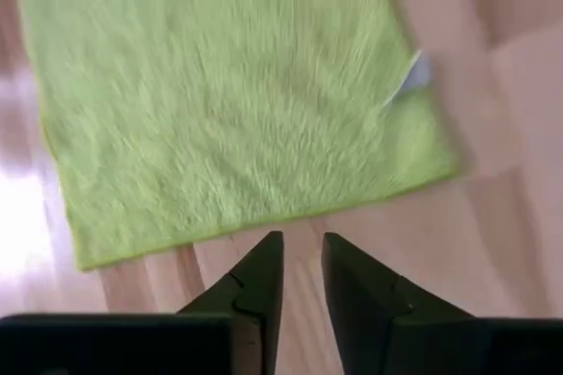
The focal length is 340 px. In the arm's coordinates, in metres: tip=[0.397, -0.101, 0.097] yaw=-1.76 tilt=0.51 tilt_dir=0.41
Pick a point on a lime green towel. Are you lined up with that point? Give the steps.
Lime green towel: at (223, 130)
Where the gripper would land: (346, 231)
Offset right in the picture ≈ -0.085 m
Offset up in the picture ≈ 0.069 m
Picture right, in the arm's axes = (cos(yaw), sin(yaw)) = (cos(-1.76), sin(-1.76)) = (-0.188, -0.982)
Picture up, in the arm's axes = (-sin(yaw), cos(yaw)) = (0.982, -0.188)
Move = offset right * picture right + offset up * picture up = -0.085 * (-0.188, -0.982) + 0.069 * (0.982, -0.188) = (0.084, 0.070) m
Target = tip + move = (0.397, -0.101) + (0.084, 0.070) = (0.481, -0.031) m
Length of the move = sqrt(0.084^2 + 0.070^2) = 0.109 m
Lined up (within 0.02 m)? 0.109 >= 0.02, so no
